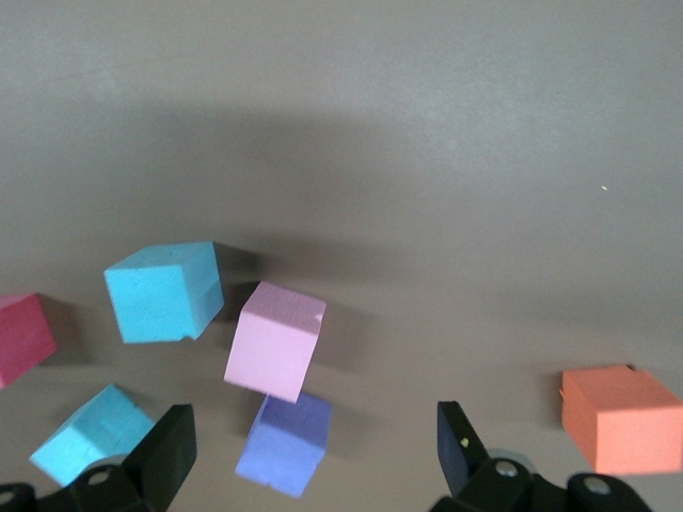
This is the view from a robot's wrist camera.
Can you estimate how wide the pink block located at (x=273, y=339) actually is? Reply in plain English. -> Probably around 6.0 cm.
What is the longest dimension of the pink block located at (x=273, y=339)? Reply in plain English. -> That's around 8.4 cm.
